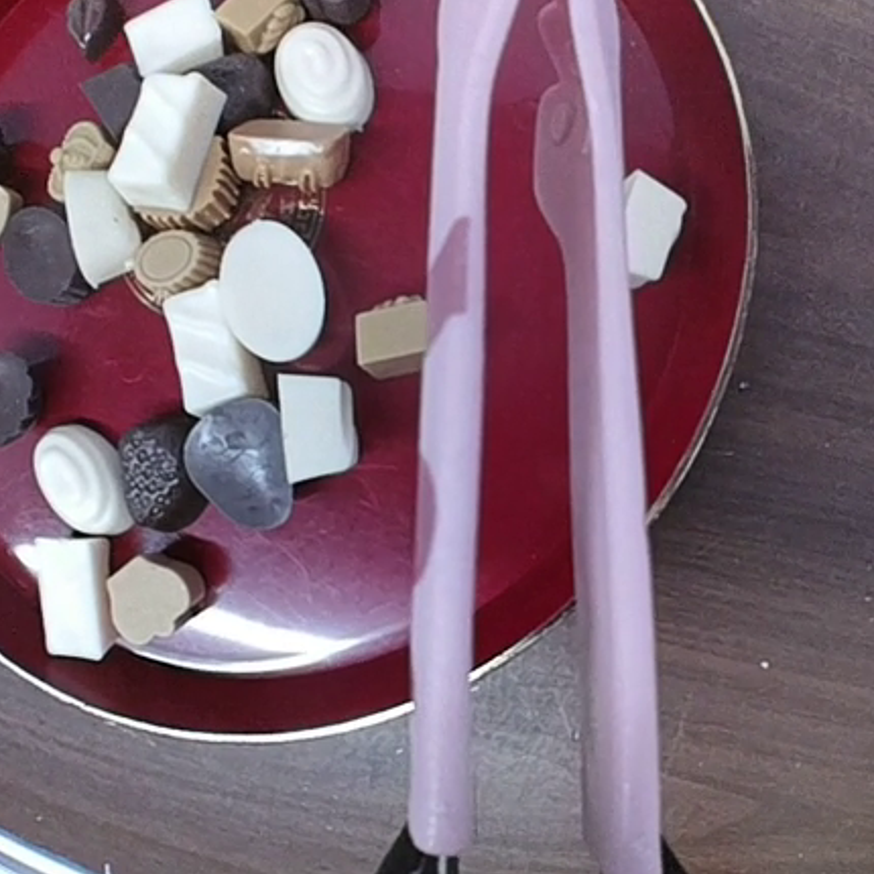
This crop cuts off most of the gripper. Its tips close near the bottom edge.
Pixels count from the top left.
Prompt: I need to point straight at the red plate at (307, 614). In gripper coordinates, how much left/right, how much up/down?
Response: It's 6.3 centimetres to the left and 2.9 centimetres down in the gripper's frame.

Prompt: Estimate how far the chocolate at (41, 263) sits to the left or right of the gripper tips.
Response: Maybe 14.2 centimetres to the left.

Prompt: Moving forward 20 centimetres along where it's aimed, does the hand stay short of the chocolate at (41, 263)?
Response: no

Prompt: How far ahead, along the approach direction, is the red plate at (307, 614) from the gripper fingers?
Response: 9.4 centimetres ahead.

